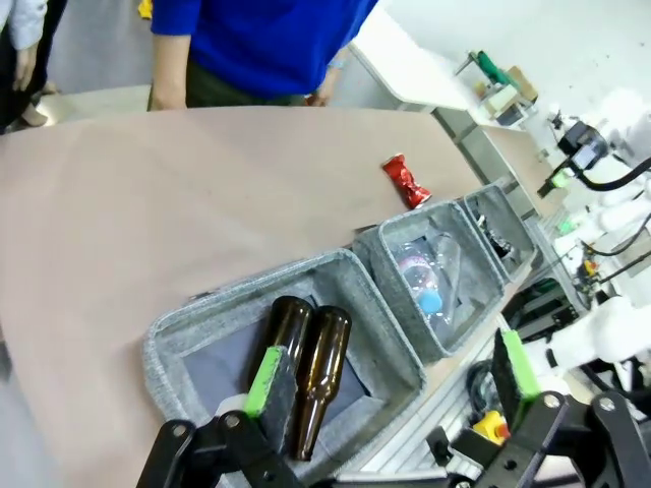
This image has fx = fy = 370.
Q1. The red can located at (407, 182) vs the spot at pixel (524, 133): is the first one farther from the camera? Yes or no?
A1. no

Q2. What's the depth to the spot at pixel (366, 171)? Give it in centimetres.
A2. I'd estimate 74.8 cm.

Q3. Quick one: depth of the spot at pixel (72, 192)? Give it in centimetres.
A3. Depth: 38.4 cm.

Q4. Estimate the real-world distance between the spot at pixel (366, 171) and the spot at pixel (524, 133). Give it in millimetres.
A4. The distance is about 2530 mm.

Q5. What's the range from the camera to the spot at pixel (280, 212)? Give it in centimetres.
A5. Approximately 56.2 cm.

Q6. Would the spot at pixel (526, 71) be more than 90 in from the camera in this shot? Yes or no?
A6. yes

